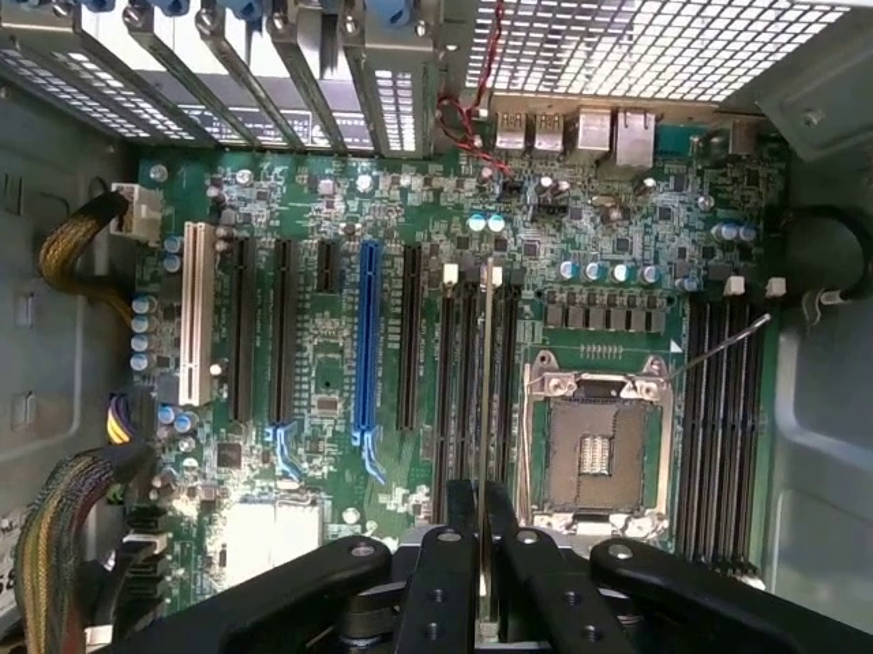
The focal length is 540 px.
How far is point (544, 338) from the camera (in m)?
0.267
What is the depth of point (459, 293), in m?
0.261
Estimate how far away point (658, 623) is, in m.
0.093
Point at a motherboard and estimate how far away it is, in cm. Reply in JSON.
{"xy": [337, 309], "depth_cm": 26.5}
